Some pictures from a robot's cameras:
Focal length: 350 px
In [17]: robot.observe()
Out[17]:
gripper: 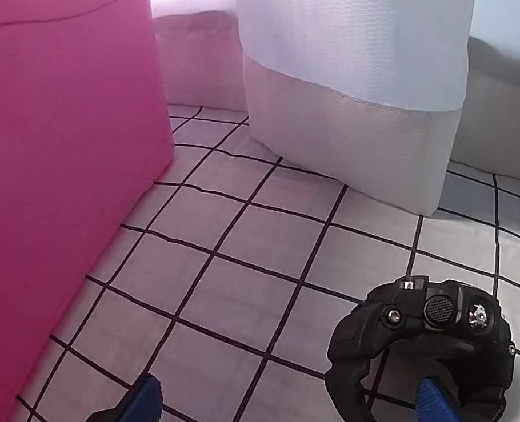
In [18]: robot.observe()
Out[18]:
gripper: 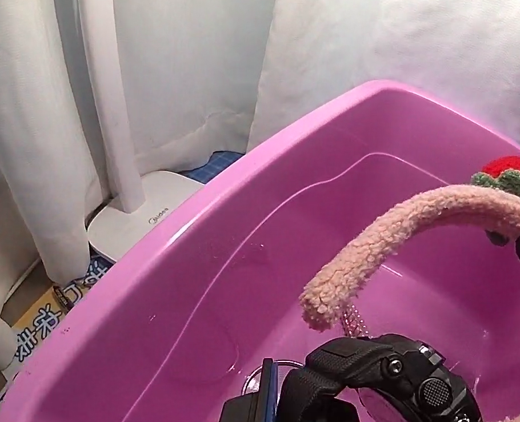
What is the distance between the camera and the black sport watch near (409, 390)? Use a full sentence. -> Along the camera's viewing axis, the black sport watch near (409, 390) is 3.2 in out.
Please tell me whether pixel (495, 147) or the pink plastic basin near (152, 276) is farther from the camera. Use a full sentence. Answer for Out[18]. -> Of the pair pixel (495, 147) and the pink plastic basin near (152, 276), the one farther out is pixel (495, 147).
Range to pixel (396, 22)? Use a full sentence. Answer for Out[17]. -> The depth of pixel (396, 22) is 4.6 in.
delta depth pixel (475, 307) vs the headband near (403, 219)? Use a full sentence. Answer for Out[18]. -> The range offset of pixel (475, 307) beyond the headband near (403, 219) is 5.4 in.
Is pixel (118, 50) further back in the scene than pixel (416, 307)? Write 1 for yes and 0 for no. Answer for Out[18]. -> 0
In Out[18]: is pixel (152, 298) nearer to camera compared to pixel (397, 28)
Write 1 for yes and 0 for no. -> 1
